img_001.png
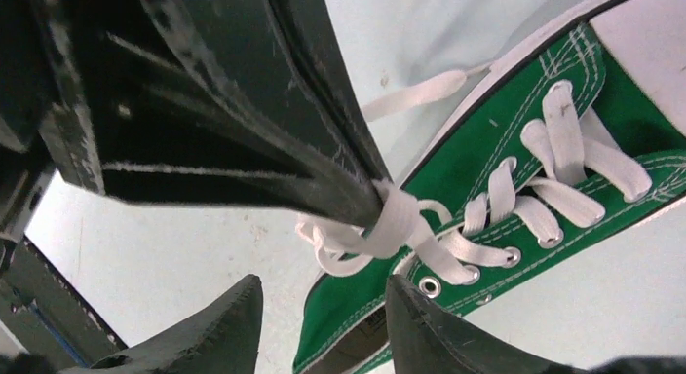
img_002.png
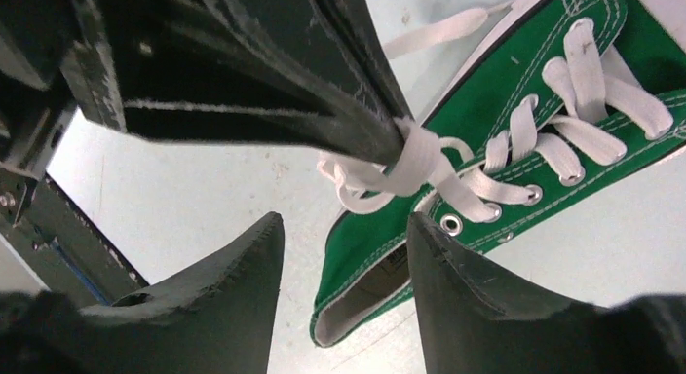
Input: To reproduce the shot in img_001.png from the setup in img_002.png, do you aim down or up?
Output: up
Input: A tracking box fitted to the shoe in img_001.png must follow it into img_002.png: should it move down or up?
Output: up
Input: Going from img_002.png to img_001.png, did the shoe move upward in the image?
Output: no
